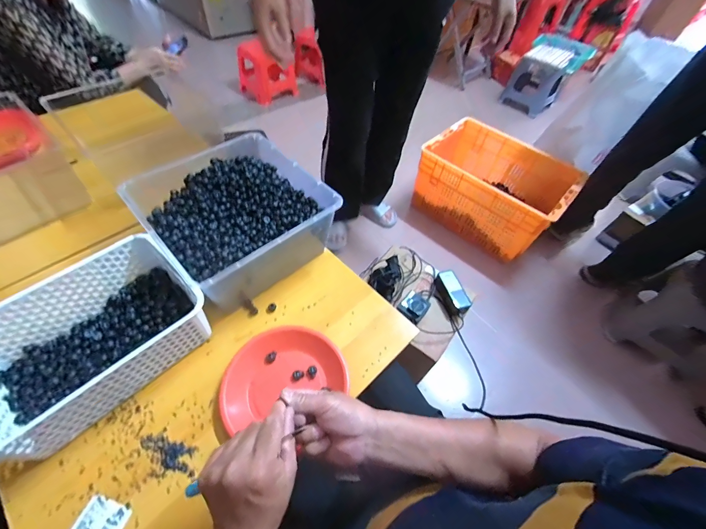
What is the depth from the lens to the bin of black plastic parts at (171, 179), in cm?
62.6
